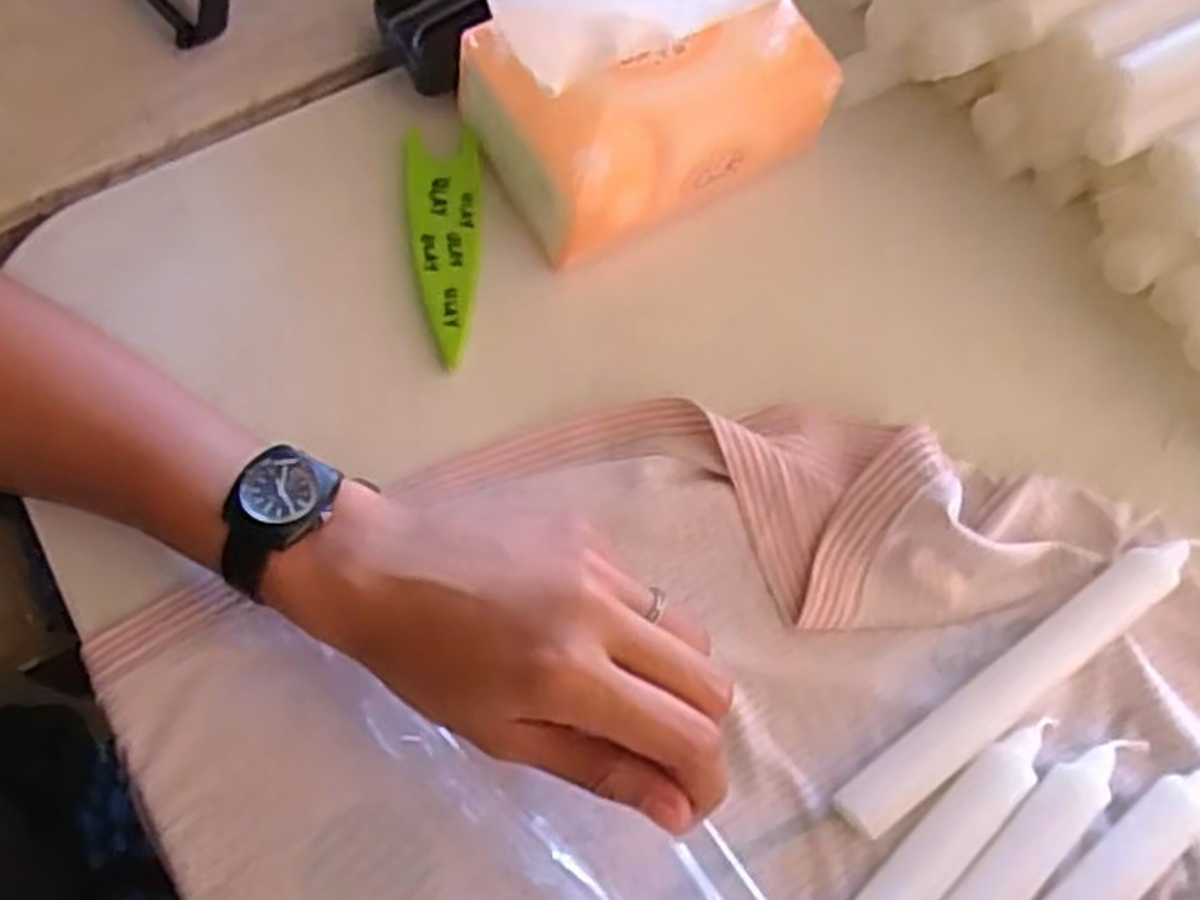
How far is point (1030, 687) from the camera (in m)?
0.369
